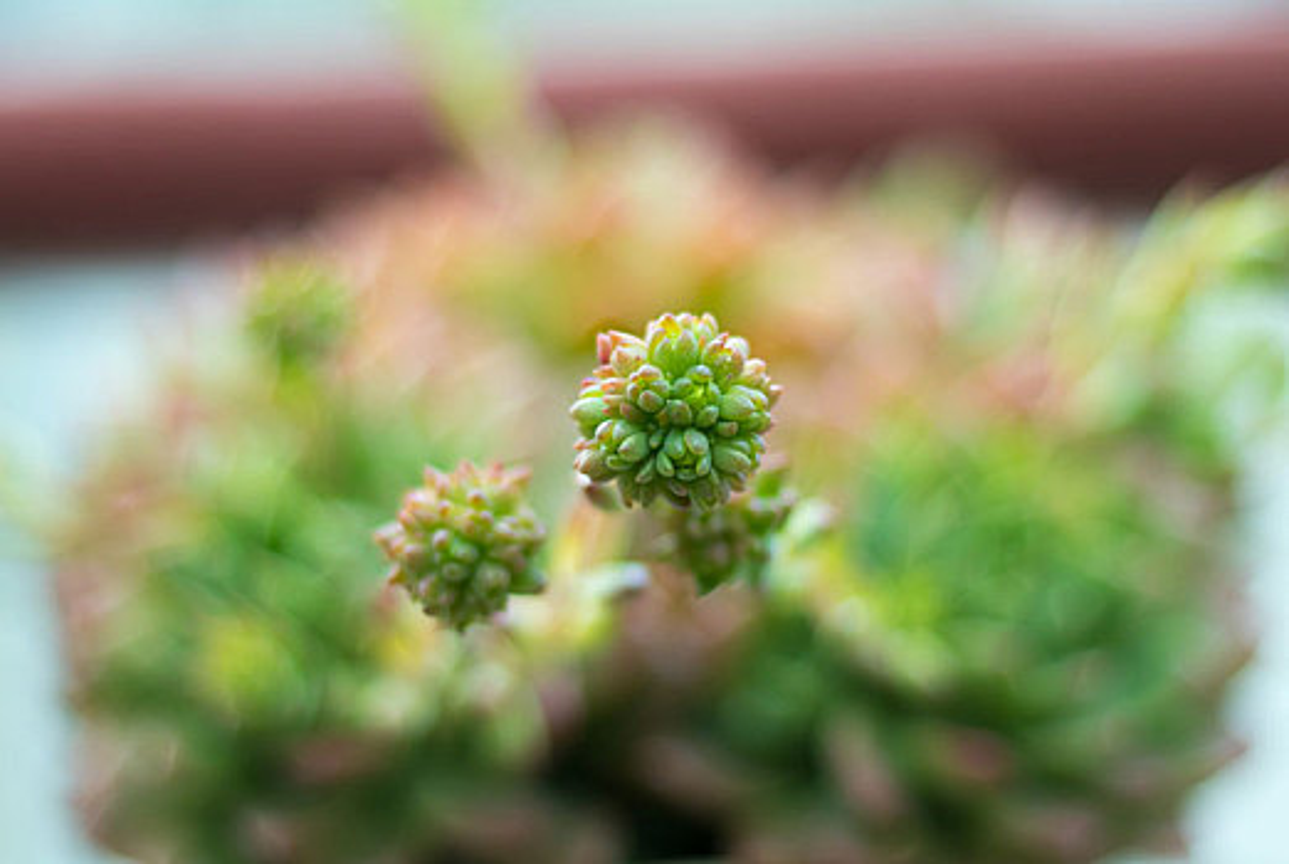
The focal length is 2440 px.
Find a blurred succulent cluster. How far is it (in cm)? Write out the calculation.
Position in the image: (465, 544)
Endpoints: (421, 606), (519, 470)
Span in the image = √((519 − 421)² + (606 − 470)²) = 168 px
Actual span ≈ 1.8 cm
Distance from the camera = focal length × actual span ÷ span in the image = 2440 × 1.8 ÷ 168 = 26.1 cm
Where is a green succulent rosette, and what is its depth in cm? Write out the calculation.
Position in the image: (675, 413)
Endpoints: (574, 462), (766, 376)
Span in the image = √((766 − 574)² + (462 − 376)²) = 210 px
Actual span ≈ 2.0 cm
Distance from the camera = focal length × actual span ÷ span in the image = 2440 × 2.0 ÷ 210 = 23.2 cm
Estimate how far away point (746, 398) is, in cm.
23.3
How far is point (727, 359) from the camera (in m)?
0.236
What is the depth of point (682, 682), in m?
0.339
